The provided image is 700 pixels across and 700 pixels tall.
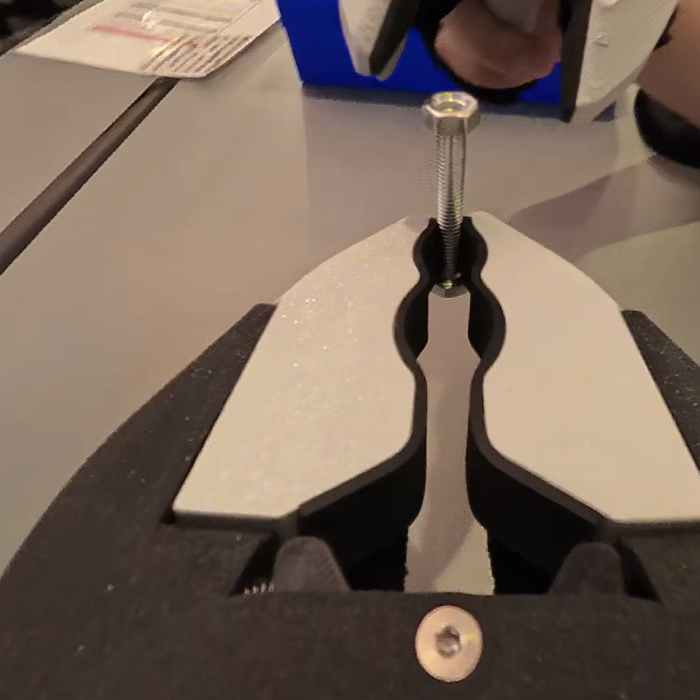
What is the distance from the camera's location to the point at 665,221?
32.5 cm

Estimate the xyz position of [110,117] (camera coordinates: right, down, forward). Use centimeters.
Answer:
(-18.6, -19.0, 46.2)

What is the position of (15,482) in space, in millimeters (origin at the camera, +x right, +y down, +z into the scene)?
(-139, 51, 288)

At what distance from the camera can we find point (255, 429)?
0.262 ft

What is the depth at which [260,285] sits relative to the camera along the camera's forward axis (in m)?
0.336

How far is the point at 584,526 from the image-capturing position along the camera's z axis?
65 millimetres

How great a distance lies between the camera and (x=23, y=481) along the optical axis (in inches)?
11.30

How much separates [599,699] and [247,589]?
36 mm

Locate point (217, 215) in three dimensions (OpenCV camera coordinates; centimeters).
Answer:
(-8.3, -9.2, 37.6)

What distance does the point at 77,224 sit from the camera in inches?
15.17

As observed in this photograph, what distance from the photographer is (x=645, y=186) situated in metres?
0.344

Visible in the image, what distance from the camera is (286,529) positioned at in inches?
2.73

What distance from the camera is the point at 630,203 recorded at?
337 millimetres
